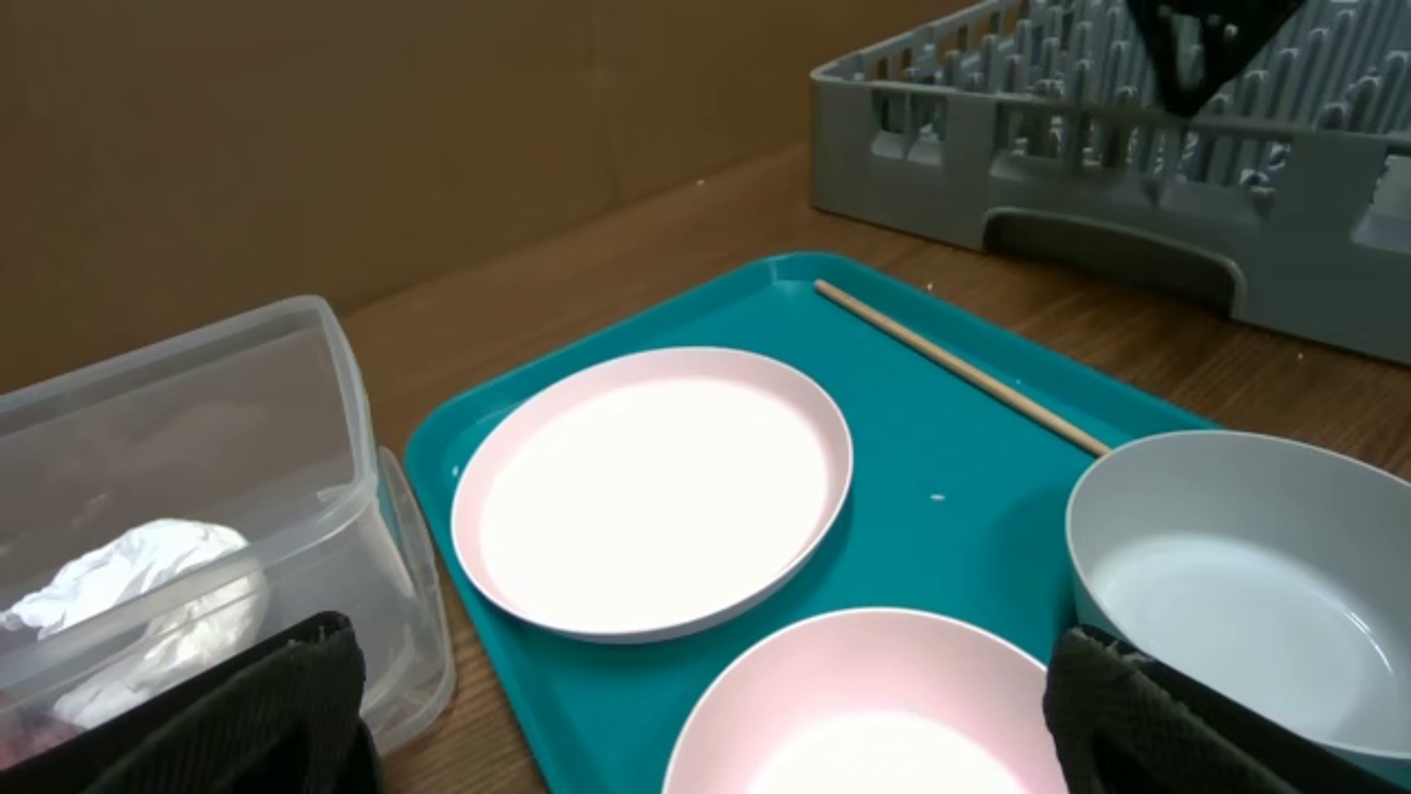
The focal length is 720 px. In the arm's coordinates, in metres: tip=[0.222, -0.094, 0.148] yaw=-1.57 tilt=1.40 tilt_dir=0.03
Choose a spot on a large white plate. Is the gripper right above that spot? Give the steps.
Large white plate: at (653, 486)
Where the gripper would land: below the picture
Offset right in the picture ≈ -0.048 m
Offset up in the picture ≈ 0.198 m
Picture right, in the arm's axes = (cos(yaw), sin(yaw)) = (cos(-1.57), sin(-1.57)) = (0.001, -1.000)
Picture up, in the arm's axes = (-sin(yaw), cos(yaw)) = (1.000, 0.001)
Move = offset right × picture right + offset up × picture up = -0.048 × (0.001, -1.000) + 0.198 × (1.000, 0.001) = (0.198, 0.048) m
Target = tip + move = (0.222, -0.094) + (0.198, 0.048) = (0.420, -0.046) m
Length of the move = √(0.198² + 0.048²) = 0.204 m
Lined up (within 0.02 m)? 0.204 ≥ 0.02, so no
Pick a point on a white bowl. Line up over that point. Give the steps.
White bowl: at (878, 702)
Where the gripper would land: below the picture
Offset right in the picture ≈ 0.036 m
Offset up in the picture ≈ 0.070 m
Picture right, in the arm's axes = (cos(yaw), sin(yaw)) = (cos(-1.57), sin(-1.57)) = (0.001, -1.000)
Picture up, in the arm's axes = (-sin(yaw), cos(yaw)) = (1.000, 0.001)
Move = offset right × picture right + offset up × picture up = 0.036 × (0.001, -1.000) + 0.070 × (1.000, 0.001) = (0.070, -0.036) m
Target = tip + move = (0.222, -0.094) + (0.070, -0.036) = (0.292, -0.130) m
Length of the move = √(0.070² + (-0.036)²) = 0.079 m
Lined up already (within 0.02 m)? 0.079 ≥ 0.02, so no
